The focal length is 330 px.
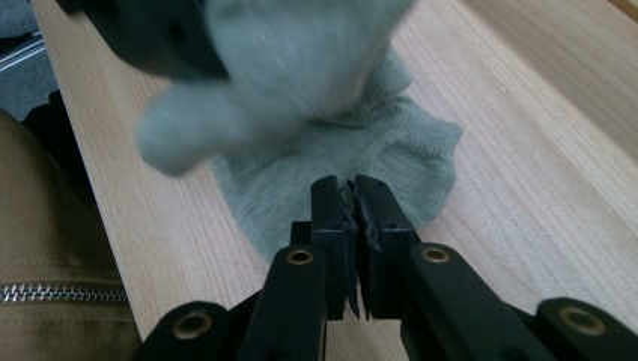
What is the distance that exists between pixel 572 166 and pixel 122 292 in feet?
0.65

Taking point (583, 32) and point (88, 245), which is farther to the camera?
point (88, 245)

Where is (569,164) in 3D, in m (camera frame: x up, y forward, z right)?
(0.005, 0.113, 0.087)

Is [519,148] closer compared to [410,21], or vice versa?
[519,148]

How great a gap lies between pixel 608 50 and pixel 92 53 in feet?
0.73

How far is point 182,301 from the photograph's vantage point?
4.52 inches

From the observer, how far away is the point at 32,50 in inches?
38.89

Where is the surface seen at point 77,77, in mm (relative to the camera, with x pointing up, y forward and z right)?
(49, 154, -114)

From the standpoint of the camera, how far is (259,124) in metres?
0.07

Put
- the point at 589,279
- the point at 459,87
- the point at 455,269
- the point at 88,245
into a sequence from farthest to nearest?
the point at 88,245, the point at 459,87, the point at 589,279, the point at 455,269

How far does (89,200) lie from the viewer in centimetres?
17.7

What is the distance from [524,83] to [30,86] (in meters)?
1.27

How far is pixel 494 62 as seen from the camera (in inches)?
5.08

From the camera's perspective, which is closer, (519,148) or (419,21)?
(519,148)

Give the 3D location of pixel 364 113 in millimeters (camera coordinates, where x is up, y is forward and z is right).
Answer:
(23, 113, 16)

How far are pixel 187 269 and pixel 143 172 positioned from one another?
0.150ft

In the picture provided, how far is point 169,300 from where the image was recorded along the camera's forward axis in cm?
11.6

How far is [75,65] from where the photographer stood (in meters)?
0.16

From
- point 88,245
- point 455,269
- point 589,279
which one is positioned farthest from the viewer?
point 88,245

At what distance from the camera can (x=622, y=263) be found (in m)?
0.10

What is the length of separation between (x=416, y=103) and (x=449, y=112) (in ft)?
0.04

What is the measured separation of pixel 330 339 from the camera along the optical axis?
0.343 ft

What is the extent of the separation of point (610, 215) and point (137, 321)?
0.539ft
